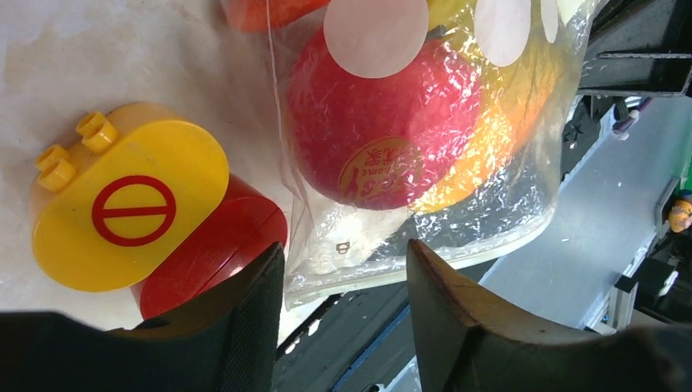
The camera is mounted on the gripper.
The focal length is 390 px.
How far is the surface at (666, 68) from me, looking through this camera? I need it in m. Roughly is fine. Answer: 0.24 m
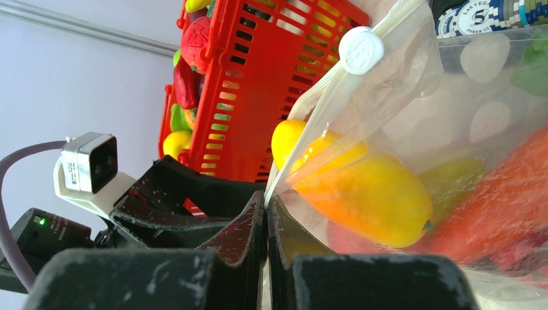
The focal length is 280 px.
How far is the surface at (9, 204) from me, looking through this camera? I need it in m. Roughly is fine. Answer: 0.63 m
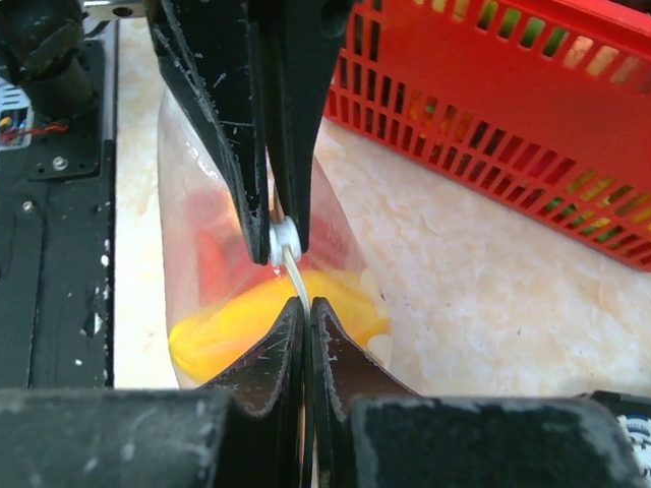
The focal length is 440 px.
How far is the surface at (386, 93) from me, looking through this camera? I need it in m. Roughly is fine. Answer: 0.41 m
